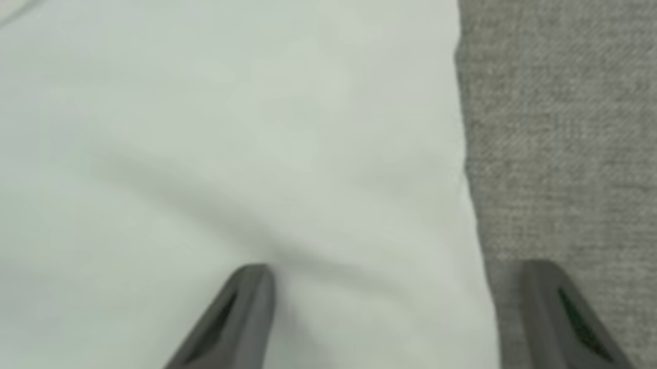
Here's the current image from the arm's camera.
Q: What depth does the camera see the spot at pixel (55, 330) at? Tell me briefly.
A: It's 10.3 centimetres away.
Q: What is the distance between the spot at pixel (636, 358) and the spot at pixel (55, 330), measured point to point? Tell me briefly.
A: Around 9.4 centimetres.
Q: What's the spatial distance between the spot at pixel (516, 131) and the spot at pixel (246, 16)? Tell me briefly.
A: Close to 4.9 centimetres.
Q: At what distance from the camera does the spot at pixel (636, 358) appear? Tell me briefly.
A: Close to 9.2 centimetres.
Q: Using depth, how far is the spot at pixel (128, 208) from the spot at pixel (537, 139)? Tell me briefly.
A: That's roughly 6.9 centimetres.
